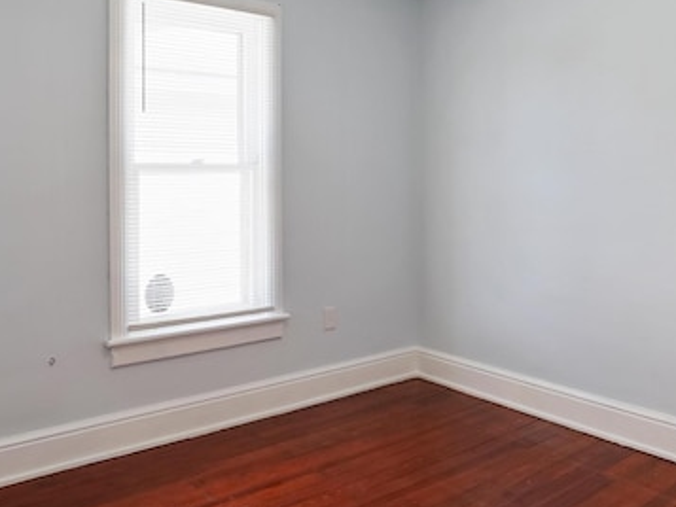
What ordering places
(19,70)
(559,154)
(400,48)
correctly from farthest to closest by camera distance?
(400,48) > (559,154) > (19,70)

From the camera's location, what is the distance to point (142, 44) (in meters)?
3.23

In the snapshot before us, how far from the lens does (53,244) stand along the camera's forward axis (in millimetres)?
3057

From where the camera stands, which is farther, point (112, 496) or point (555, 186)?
point (555, 186)

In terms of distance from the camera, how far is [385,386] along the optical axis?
4.27 meters

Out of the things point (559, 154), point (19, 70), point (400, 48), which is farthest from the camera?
point (400, 48)

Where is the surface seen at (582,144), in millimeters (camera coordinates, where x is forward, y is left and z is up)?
(3388, -1321, 591)

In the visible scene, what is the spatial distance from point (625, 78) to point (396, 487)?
7.42ft

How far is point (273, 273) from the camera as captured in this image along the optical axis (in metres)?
3.76

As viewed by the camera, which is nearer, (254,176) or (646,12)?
(646,12)

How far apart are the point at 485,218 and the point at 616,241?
865 mm

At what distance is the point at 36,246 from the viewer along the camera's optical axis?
9.89 ft

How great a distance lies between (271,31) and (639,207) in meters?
2.20

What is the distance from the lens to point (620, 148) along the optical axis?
3.22 meters

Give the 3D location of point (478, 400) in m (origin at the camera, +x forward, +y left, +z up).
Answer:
(4.01, -0.86, -0.88)

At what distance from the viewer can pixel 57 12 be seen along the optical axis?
9.69 ft

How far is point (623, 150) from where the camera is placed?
321cm

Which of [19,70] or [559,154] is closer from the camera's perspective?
[19,70]

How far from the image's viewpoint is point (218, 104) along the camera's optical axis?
139 inches

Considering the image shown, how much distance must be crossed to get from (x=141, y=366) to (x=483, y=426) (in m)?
1.83

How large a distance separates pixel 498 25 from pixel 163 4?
6.31 ft

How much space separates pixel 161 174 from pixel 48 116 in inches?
24.2

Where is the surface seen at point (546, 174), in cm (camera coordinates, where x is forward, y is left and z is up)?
(359, -119, 45)
